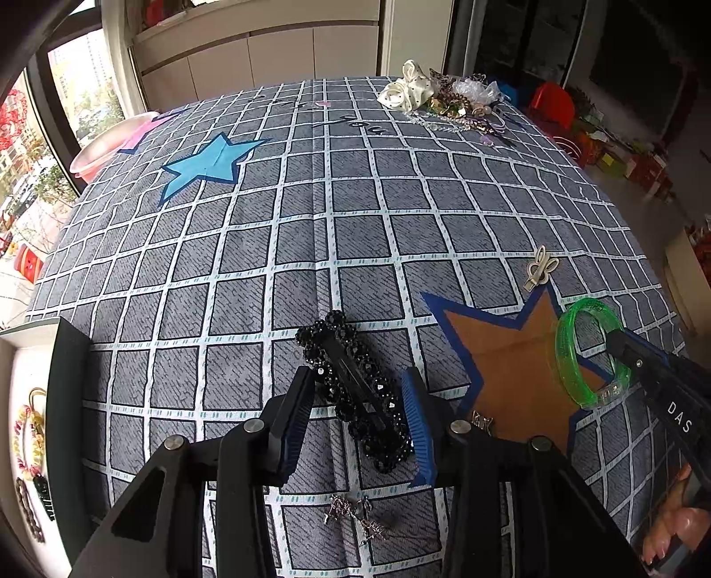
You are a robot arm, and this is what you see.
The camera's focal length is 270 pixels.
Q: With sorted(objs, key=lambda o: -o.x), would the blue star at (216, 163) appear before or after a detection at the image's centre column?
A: After
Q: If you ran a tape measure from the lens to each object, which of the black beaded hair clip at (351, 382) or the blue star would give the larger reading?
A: The blue star
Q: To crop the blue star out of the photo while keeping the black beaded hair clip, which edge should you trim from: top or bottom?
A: Top
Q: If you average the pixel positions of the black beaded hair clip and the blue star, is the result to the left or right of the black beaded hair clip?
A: Left
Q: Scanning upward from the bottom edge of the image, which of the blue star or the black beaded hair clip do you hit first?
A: The black beaded hair clip
